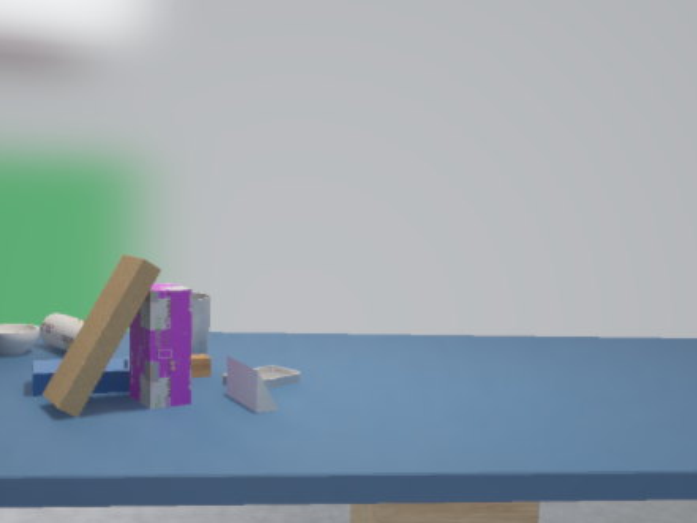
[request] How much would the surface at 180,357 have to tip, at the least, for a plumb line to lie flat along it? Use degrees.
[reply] 0°
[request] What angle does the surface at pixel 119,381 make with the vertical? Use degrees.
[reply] 0°
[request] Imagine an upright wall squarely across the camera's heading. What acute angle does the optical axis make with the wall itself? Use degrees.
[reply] 86°
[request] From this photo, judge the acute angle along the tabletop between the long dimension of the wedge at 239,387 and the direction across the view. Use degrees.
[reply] 59°
